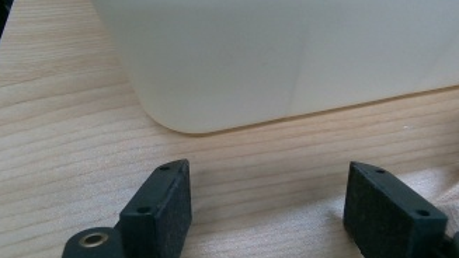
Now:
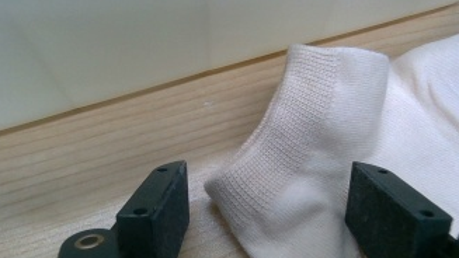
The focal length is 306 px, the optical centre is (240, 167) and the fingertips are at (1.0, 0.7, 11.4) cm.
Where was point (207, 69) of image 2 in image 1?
[409, 92]
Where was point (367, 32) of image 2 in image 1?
out of view
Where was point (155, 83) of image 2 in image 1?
[361, 101]
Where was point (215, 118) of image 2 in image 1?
[418, 143]
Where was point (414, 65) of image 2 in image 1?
out of view
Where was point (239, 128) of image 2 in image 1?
[445, 156]
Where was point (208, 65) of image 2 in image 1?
[413, 88]
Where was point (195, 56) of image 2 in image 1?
[411, 79]
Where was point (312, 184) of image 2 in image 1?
out of view
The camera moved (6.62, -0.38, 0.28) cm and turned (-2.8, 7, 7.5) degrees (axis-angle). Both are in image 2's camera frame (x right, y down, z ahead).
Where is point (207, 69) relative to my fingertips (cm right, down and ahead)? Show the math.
In image 1: (409, 92)
Lens distortion: small
Corrected for the turn = (409, 92) rotated by (2.8, -7, -7.5) degrees = (354, 62)
Disparity in x = 354 - 207 = 147 px
Pixels from centre = 354 - 240 = 114 px
Depth = (focal length * move right - pixels from centre * move ahead) / disparity = (306 * 6.62 - 114 * 0.28) / 147 = (2025.72 - 31.92) / 147 = 1993.8 / 147 = 13.6 cm
Right of the camera = (x - centre x) * depth / focal length = (207 - 240) * 13.6 / 306 = -1.5 cm
Down from the camera = (y - centre y) * depth / focal length = (69 - 167) * 13.6 / 306 = -4.4 cm
Offset = (right, down, depth) - fingertips = (-1.5, -4.4, 13.6) - (1.0, 0.7, 11.4) = (-2.5, -5.1, 2.2) cm
Between the fingers? no
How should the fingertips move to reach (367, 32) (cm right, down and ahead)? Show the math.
In image 1: out of view, so can't triangulate
Depth ~ 16.0 cm
Right of the camera = (x - centre x) * depth / focal length = (367 - 240) * 16.0 / 306 = 6.6 cm
Down from the camera = (y - centre y) * depth / focal length = (32 - 167) * 16.0 / 306 = -7.1 cm
Offset = (right, down, depth) - fingertips = (6.6, -7.1, 16.0) - (1.0, 0.7, 11.4) = (5.6, -7.8, 4.6) cm
Between the fingers? no
